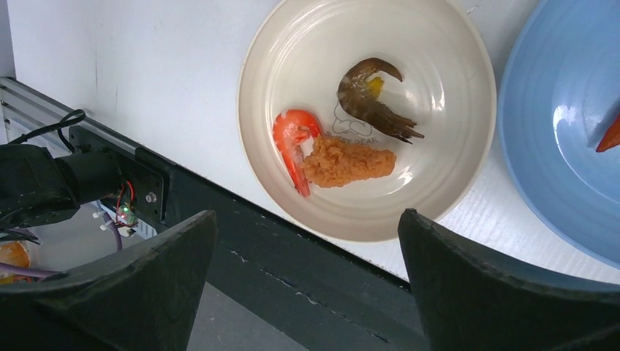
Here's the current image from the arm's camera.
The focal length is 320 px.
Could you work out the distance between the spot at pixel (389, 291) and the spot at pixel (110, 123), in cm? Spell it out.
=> Forty centimetres.
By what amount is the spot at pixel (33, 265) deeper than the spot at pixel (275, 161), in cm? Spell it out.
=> Thirty-six centimetres.
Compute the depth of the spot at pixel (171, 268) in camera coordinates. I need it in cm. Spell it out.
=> Ten centimetres.
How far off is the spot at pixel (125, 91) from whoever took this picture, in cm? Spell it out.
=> Thirty-eight centimetres.
